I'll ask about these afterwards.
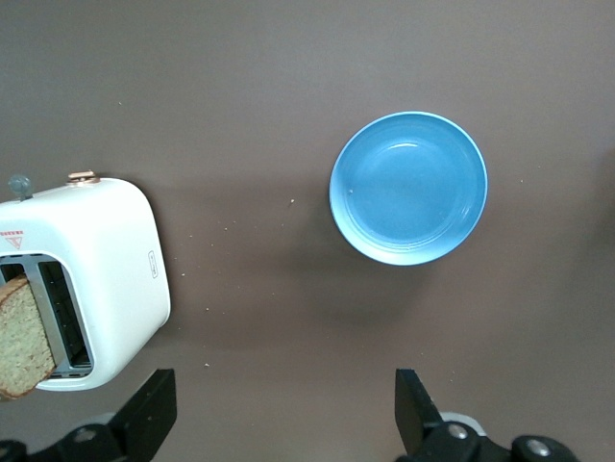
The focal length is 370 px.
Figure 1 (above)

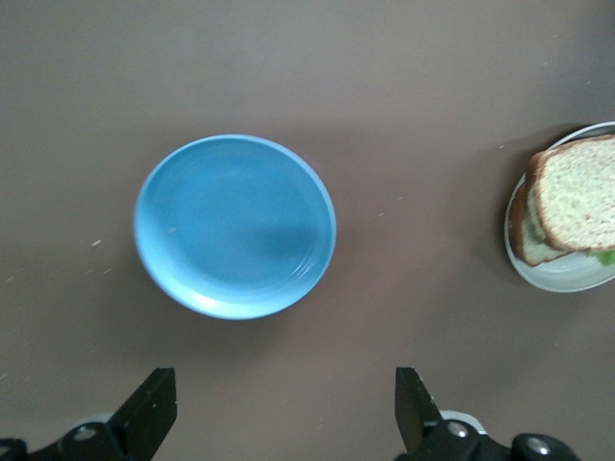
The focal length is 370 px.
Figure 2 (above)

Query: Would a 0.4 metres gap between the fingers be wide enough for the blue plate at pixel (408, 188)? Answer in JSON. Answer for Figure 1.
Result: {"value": true}
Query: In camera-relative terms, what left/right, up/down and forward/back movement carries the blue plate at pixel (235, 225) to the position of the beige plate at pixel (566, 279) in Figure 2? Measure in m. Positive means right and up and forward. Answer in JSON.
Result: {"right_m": 0.388, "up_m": -0.064, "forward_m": 0.053}
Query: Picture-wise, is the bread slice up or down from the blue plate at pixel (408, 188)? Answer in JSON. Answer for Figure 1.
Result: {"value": "down"}
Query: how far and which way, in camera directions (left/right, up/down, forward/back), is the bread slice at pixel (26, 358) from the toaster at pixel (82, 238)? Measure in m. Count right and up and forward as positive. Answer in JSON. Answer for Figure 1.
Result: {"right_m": -0.060, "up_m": -0.124, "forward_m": 0.004}
